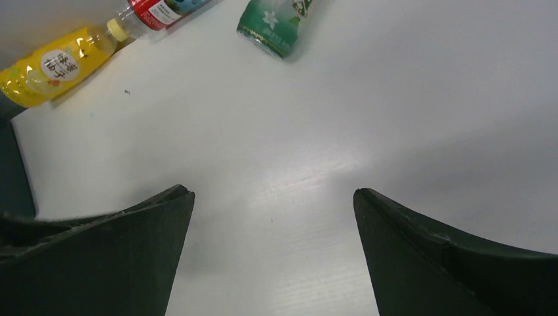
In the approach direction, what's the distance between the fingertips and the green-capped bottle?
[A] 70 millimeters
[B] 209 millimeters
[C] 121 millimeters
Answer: [B] 209 millimeters
